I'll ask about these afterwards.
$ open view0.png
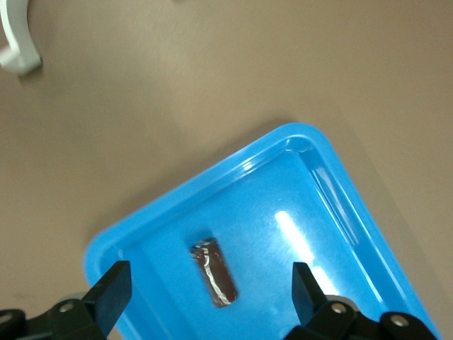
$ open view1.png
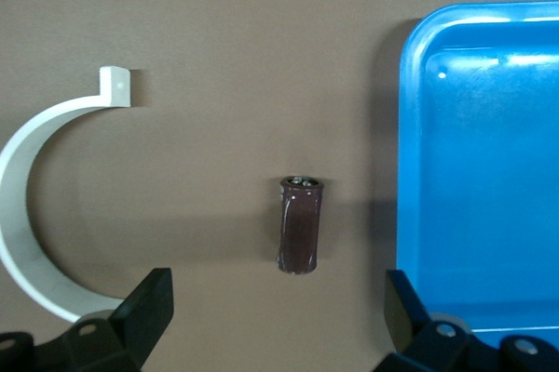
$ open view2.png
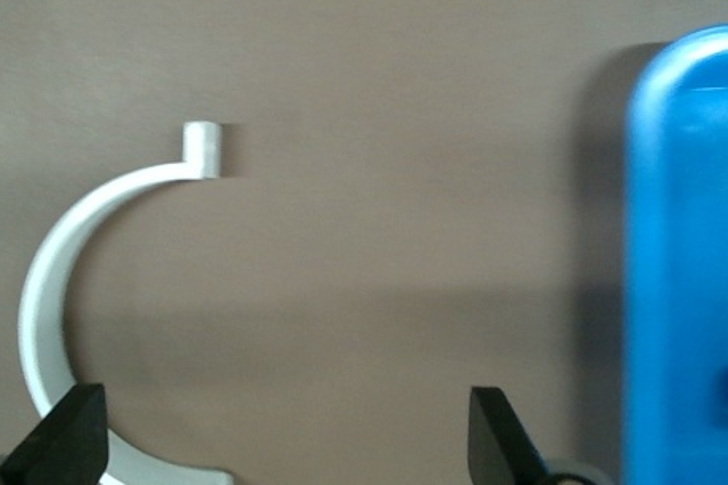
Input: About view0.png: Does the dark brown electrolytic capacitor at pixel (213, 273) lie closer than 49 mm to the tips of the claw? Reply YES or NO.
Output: NO
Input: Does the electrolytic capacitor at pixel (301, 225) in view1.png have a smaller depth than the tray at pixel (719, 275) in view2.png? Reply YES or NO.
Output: YES
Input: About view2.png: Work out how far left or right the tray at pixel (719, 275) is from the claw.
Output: right: 188 mm
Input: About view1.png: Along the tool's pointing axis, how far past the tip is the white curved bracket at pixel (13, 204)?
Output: 85 mm
